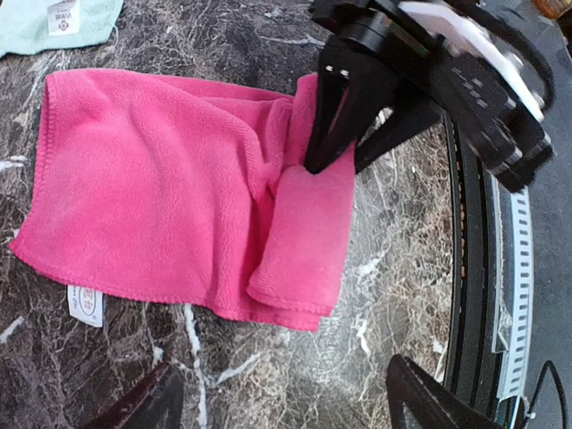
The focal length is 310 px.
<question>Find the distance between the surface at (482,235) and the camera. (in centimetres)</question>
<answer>23.6 centimetres</answer>
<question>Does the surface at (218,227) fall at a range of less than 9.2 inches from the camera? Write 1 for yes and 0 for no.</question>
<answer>1</answer>
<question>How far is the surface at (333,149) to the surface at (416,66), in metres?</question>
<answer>0.063 metres</answer>
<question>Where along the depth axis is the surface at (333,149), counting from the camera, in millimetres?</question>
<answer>162 millimetres</answer>
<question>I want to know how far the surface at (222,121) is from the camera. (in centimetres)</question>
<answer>17.9 centimetres</answer>
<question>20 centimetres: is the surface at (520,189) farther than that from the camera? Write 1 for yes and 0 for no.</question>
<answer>0</answer>
